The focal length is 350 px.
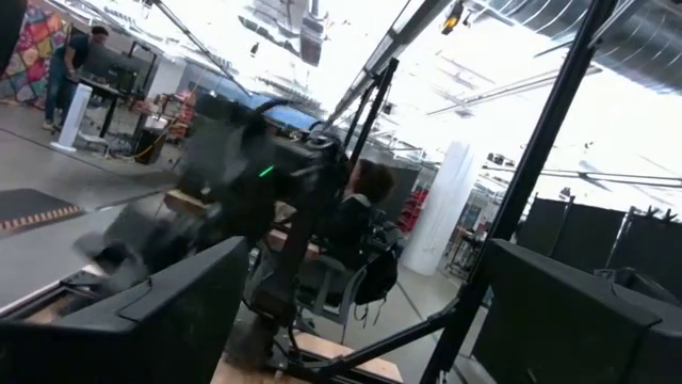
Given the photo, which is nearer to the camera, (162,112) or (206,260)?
(206,260)

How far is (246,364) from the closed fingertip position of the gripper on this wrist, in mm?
634

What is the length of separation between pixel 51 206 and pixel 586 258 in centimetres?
420.2

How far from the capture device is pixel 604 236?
7.779 feet

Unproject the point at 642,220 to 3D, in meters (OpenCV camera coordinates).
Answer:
(1.906, 0.162, 2.175)

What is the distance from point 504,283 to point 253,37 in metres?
5.57

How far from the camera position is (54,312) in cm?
56.8

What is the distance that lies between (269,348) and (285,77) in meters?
4.91

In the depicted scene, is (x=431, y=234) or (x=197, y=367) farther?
(x=431, y=234)

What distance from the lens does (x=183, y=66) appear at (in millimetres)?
5025

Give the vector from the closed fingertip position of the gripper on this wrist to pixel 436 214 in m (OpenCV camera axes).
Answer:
(1.264, 0.256, 4.615)

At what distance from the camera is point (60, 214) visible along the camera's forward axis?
2759mm

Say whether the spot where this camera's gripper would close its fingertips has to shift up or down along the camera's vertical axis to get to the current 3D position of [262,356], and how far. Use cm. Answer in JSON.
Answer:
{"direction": "down", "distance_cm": 28.7}

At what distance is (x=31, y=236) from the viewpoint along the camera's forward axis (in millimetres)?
2333

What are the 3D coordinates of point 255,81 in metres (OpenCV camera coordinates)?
(-1.299, -1.670, 5.084)

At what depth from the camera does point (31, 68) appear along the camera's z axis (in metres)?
4.67

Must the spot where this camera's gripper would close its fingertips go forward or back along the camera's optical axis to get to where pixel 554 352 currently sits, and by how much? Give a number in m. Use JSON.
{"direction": "back", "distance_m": 0.031}

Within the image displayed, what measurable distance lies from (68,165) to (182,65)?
207.1 centimetres

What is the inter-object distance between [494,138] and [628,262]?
2.71 m

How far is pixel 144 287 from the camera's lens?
71 millimetres

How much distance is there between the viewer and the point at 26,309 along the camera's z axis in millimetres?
535

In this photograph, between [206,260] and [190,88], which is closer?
[206,260]

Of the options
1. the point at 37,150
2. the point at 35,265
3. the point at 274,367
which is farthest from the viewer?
the point at 37,150

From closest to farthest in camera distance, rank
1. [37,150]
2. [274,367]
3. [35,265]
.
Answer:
[274,367], [35,265], [37,150]

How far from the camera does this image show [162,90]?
502.6 cm

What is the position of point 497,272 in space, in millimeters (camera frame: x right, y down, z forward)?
(45, 23, 100)

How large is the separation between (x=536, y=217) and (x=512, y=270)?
11.535 feet
